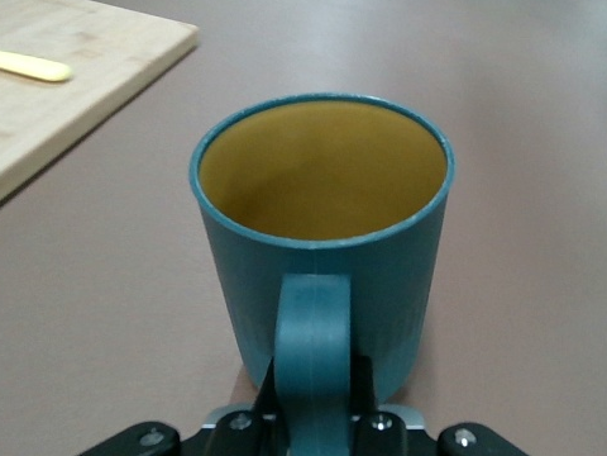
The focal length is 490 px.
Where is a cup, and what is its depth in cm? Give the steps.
Pixel: (320, 188)
Edges: (300, 96), (388, 397)
Span in the image = sqrt((388 - 300)^2 + (397 - 96)^2) = 314 px
True span: about 11.6 cm
Distance from the camera = focal length * true span / span in the image = 490 * 11.6 / 314 = 18.1 cm
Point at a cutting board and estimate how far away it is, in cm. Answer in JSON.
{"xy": [9, 123], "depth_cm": 28.7}
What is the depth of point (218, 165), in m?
0.159
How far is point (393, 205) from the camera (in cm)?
19.2
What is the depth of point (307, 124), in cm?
18.1
